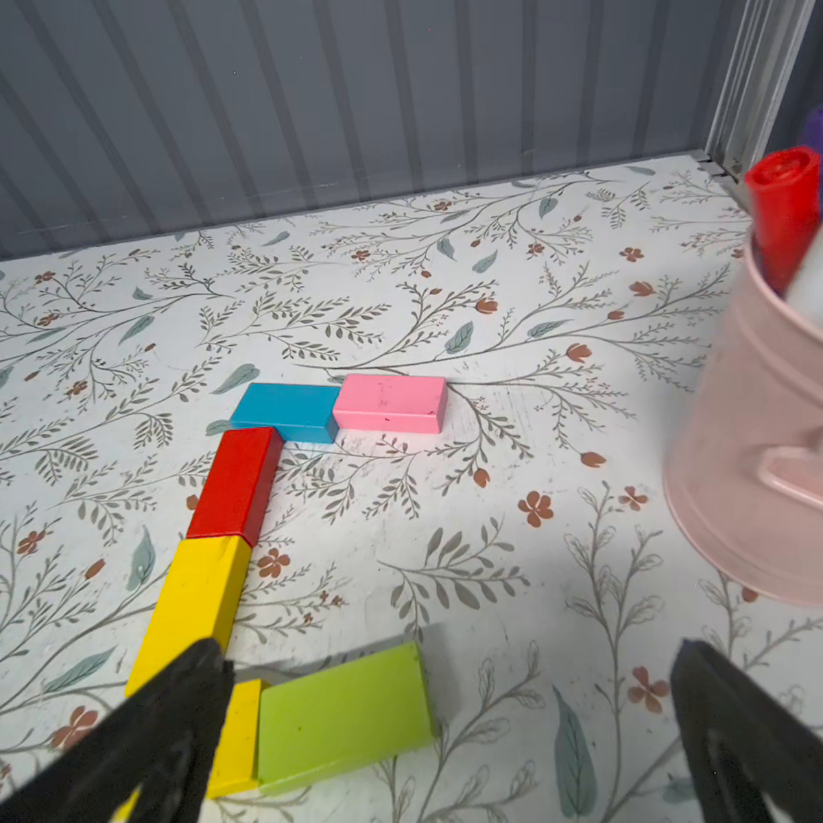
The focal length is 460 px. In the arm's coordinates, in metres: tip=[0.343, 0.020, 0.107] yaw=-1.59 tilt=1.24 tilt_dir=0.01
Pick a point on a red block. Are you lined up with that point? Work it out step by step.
Red block: at (233, 501)
Spot straight below the gripper: (480, 763)
Gap right in the picture ≈ -0.117 m
Gap up in the picture ≈ 0.097 m
Picture right, in the arm's axes = (cos(yaw), sin(yaw)) = (cos(-1.59), sin(-1.59)) = (-0.019, -1.000)
Picture up, in the arm's axes = (-sin(yaw), cos(yaw)) = (1.000, -0.019)
Move = gap right × picture right + gap up × picture up = -0.117 × (-0.019, -1.000) + 0.097 × (1.000, -0.019) = (0.099, 0.115) m
Goal = tip + move = (0.343, 0.020) + (0.099, 0.115) = (0.442, 0.135) m
Distance to move = √(0.099² + 0.115²) = 0.152 m
Lined up (within 0.02 m)? 0.152 ≥ 0.02, so no
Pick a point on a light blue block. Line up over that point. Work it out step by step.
Light blue block: at (288, 407)
Spot straight below the gripper: (480, 763)
Gap right in the picture ≈ -0.104 m
Gap up in the picture ≈ 0.155 m
Picture right, in the arm's axes = (cos(yaw), sin(yaw)) = (cos(-1.59), sin(-1.59)) = (-0.019, -1.000)
Picture up, in the arm's axes = (-sin(yaw), cos(yaw)) = (1.000, -0.019)
Move = gap right × picture right + gap up × picture up = -0.104 × (-0.019, -1.000) + 0.155 × (1.000, -0.019) = (0.157, 0.101) m
Goal = tip + move = (0.343, 0.020) + (0.157, 0.101) = (0.500, 0.121) m
Distance to move = √(0.157² + 0.101²) = 0.187 m
Lined up already (within 0.02 m)? 0.187 ≥ 0.02, so no
